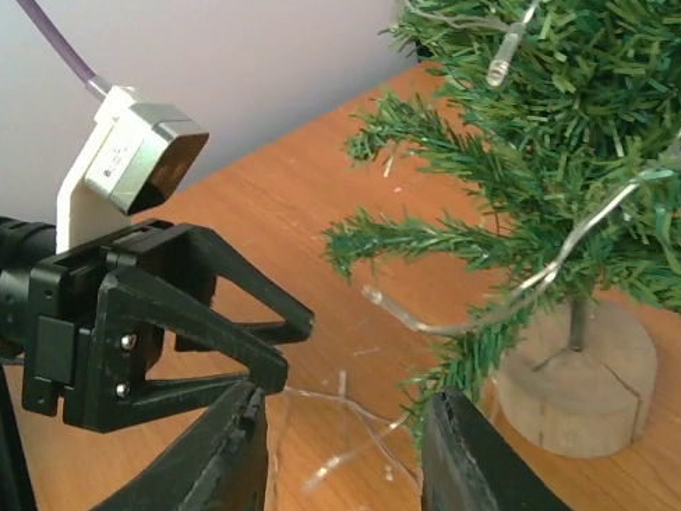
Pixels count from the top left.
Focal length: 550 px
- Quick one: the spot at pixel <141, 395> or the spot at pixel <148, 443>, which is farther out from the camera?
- the spot at pixel <148, 443>
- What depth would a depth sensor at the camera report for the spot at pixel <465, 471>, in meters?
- 0.071 metres
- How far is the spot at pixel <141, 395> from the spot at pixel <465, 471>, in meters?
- 0.183 metres
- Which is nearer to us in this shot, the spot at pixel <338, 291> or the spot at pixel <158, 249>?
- the spot at pixel <158, 249>
